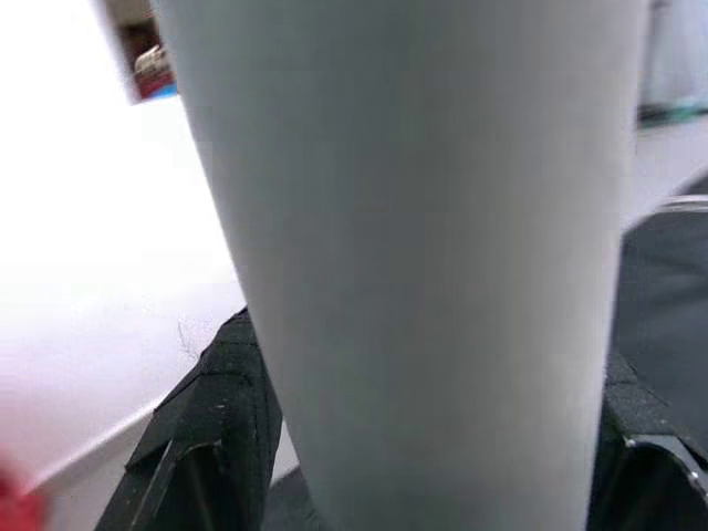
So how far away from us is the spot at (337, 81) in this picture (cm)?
3.6 centimeters
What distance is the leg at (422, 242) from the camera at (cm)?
4.1 centimeters
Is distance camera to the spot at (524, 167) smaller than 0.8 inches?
No
